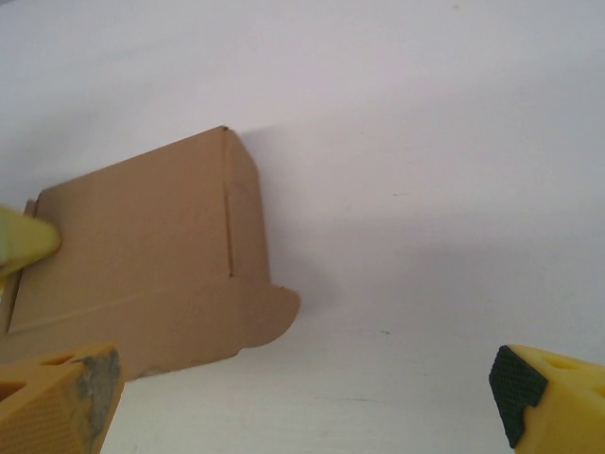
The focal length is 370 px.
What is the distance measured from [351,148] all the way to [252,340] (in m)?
0.14

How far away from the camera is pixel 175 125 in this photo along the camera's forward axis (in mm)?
307

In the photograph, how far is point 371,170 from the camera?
9.16 inches

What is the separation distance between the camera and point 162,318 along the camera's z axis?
190mm

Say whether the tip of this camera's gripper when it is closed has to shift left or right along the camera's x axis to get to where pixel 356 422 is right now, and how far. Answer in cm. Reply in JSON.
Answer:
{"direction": "right", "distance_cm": 2.4}

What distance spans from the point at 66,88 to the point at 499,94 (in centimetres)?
40.8

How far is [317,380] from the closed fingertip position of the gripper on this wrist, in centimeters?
10.4

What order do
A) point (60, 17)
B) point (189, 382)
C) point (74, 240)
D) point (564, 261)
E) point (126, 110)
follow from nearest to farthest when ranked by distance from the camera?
point (564, 261)
point (189, 382)
point (74, 240)
point (126, 110)
point (60, 17)

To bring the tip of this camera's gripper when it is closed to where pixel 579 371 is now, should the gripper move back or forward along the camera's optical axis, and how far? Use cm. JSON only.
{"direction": "back", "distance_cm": 1.8}

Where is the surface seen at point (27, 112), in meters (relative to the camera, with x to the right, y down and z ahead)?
(-0.292, -0.121, 0.386)

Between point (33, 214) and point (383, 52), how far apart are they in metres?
0.28

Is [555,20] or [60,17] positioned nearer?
[555,20]

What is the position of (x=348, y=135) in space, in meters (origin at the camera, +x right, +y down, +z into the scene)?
(0.030, -0.061, 0.250)

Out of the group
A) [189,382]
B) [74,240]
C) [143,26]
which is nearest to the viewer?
[189,382]

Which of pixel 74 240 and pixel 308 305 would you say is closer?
pixel 308 305

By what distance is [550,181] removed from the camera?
7.76 inches

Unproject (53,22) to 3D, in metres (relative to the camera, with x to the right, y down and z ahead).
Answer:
(-0.317, -0.257, 0.461)

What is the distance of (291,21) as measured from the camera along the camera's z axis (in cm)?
32.3

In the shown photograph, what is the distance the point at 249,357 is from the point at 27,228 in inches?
6.00

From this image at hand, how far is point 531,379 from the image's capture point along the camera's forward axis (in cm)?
7.8

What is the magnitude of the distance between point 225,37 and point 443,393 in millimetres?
335

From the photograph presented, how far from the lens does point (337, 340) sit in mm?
194

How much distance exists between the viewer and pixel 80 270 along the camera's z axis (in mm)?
223

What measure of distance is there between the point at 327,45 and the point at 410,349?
0.24 m

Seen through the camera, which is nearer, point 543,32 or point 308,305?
point 308,305

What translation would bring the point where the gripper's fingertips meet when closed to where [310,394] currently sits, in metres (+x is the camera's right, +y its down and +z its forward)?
(0.002, 0.049, 0.092)

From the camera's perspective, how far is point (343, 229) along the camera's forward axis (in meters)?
0.22
